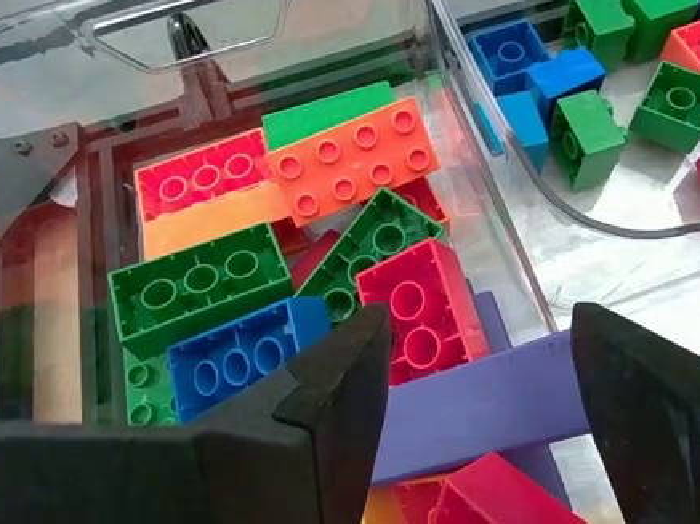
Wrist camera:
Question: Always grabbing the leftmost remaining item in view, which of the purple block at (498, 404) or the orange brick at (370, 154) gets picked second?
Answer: the purple block

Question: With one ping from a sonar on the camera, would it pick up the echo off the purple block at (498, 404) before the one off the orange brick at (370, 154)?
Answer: yes

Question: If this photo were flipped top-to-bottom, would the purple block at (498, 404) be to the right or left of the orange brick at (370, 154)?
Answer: right

